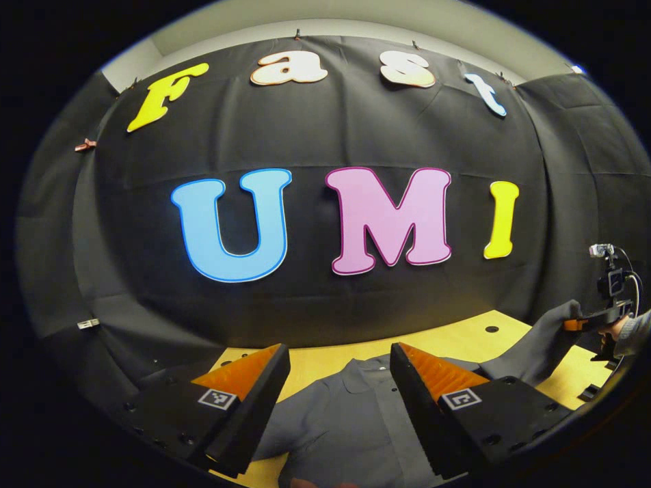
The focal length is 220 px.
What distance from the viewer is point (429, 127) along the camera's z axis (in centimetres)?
52.0

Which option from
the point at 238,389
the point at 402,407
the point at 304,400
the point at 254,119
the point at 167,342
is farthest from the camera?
the point at 167,342

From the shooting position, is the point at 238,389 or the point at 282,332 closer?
the point at 238,389

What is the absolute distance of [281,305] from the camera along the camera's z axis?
60.1 cm

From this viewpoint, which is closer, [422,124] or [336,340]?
[422,124]

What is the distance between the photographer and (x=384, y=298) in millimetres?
618

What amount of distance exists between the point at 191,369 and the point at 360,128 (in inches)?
42.41

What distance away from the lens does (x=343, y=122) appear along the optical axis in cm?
50.9

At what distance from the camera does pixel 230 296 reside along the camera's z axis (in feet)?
1.90

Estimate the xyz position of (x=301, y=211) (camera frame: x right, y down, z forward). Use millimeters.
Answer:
(-59, -92, 539)

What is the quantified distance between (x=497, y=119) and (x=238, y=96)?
2.993ft

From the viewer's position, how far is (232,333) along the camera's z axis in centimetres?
63.7

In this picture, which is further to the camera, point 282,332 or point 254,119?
point 282,332

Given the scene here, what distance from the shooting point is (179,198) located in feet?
1.59

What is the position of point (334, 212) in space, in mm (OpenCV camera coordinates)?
(21, -89, 546)

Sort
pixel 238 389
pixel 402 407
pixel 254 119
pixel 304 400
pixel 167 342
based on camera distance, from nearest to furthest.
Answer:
pixel 238 389, pixel 402 407, pixel 304 400, pixel 254 119, pixel 167 342

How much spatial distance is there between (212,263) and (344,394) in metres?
0.51

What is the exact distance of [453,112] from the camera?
19.90 inches

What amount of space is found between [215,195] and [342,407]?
0.66 meters

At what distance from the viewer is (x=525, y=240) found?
608 mm

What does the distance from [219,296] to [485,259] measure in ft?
2.87

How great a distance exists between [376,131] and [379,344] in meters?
0.76

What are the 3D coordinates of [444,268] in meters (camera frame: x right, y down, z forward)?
(0.371, 0.087, 0.607)
